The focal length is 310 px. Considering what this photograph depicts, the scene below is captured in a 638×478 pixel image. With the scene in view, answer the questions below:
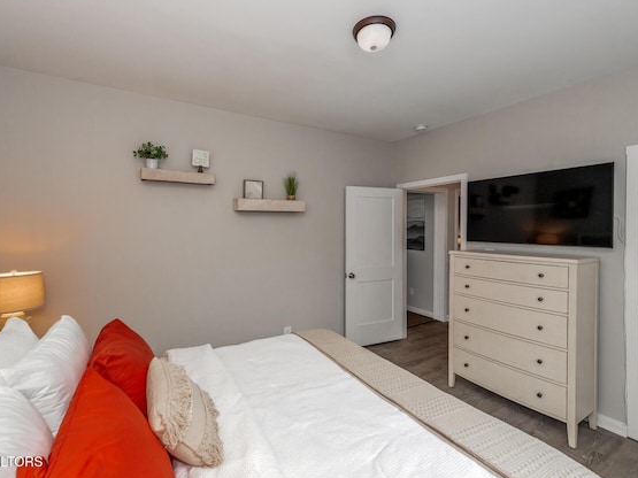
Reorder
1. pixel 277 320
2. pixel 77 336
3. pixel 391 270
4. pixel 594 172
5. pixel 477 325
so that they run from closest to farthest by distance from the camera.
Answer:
pixel 77 336 < pixel 594 172 < pixel 477 325 < pixel 277 320 < pixel 391 270

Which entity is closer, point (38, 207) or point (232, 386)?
point (232, 386)

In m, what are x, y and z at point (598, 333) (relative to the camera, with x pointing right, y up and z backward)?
(2.08, -0.71, -2.40)

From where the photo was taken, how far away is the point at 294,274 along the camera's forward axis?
11.2ft

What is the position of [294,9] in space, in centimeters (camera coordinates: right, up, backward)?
(-13, 120, -163)

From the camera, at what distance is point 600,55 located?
2.10m

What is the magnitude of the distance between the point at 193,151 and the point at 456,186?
3.43 metres

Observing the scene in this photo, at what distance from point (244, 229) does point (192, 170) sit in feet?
2.40

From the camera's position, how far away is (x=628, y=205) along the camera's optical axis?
222 cm

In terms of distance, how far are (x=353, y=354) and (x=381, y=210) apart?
2198mm

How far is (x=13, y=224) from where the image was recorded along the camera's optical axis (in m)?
2.18

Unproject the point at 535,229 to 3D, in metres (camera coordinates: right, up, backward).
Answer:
(1.79, 0.08, -2.66)

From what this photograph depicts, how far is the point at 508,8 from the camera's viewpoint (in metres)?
1.65

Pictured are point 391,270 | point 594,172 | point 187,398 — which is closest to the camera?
point 187,398

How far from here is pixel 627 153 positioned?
225cm

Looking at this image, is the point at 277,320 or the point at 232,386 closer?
the point at 232,386

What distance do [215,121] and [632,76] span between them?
3242 millimetres

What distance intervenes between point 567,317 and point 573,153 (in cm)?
129

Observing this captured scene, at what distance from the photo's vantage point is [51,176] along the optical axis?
229cm

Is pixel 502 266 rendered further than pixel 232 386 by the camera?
Yes

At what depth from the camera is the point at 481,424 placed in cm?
133

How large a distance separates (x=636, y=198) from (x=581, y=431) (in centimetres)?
170

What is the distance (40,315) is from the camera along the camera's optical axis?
2282 millimetres
